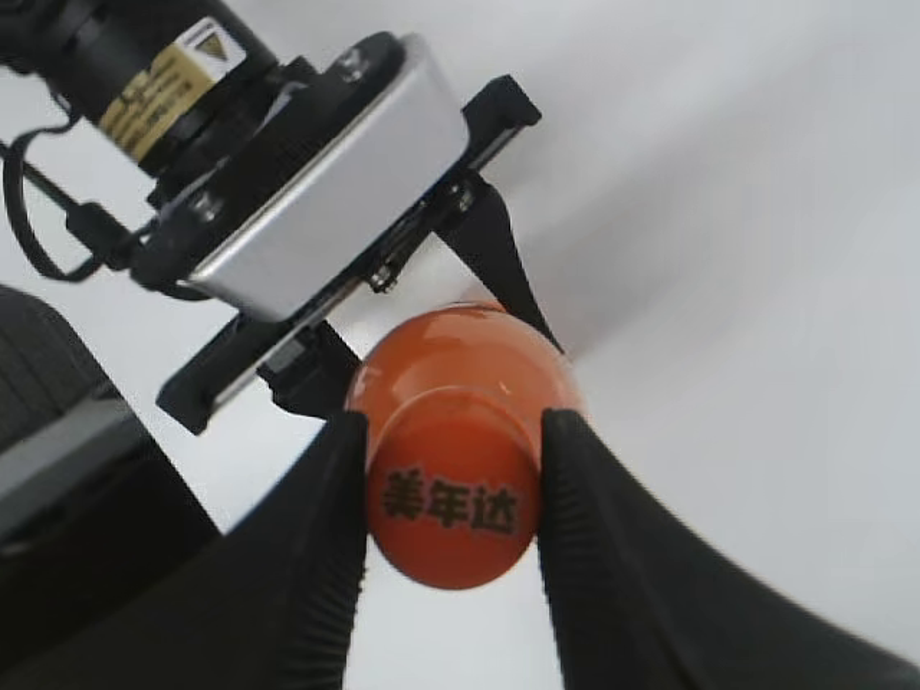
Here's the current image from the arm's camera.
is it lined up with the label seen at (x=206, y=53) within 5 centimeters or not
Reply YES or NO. NO
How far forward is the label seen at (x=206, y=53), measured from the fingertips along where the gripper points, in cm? about 11.2 centimeters
